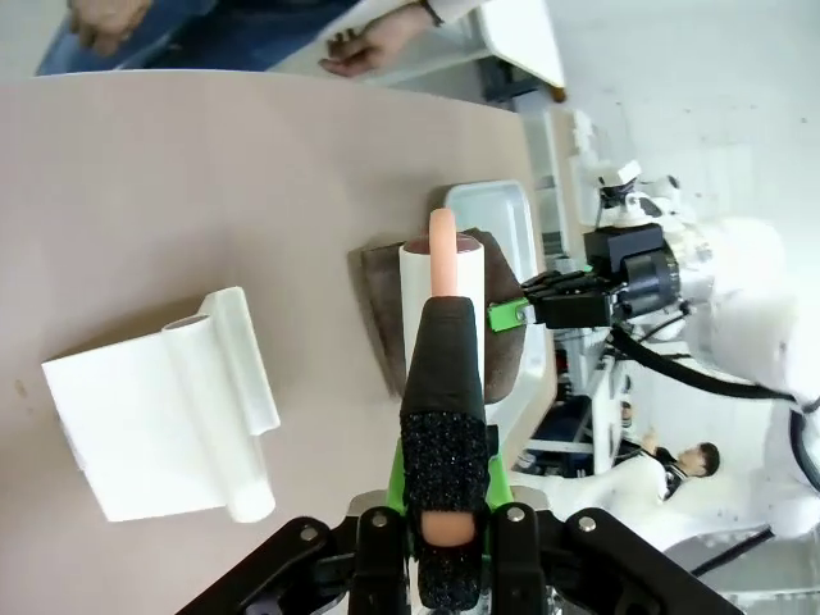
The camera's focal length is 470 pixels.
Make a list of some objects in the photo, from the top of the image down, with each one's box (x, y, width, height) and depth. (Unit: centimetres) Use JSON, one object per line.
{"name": "white plastic tray", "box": [445, 181, 102, 261], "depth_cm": 73.0}
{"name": "brown cloth", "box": [361, 228, 164, 176], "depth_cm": 43.7}
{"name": "white cylindrical roll", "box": [161, 315, 114, 208], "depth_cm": 21.2}

